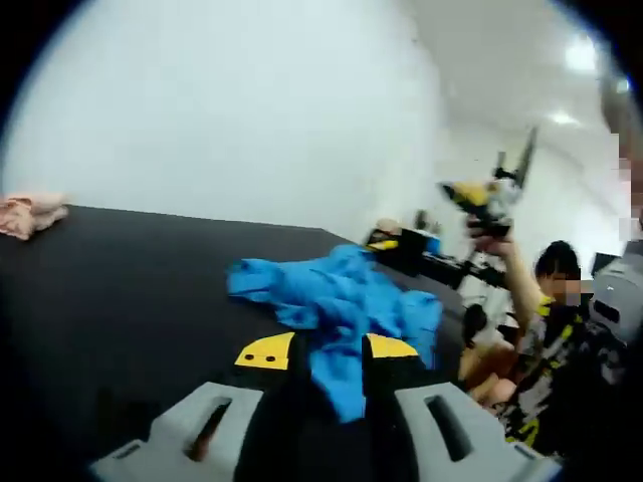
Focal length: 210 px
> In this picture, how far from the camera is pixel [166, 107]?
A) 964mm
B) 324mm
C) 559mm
B)
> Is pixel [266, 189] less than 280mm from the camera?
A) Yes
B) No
B)
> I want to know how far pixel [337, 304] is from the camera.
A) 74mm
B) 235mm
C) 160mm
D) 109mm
B)
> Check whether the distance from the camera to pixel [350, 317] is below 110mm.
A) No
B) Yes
A)
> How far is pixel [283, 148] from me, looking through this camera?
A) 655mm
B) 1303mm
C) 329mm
A)
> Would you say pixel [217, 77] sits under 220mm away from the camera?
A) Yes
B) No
B)
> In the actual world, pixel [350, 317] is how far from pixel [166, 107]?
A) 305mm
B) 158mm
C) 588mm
C)
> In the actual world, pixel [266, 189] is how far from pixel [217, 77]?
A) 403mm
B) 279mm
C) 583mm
A)
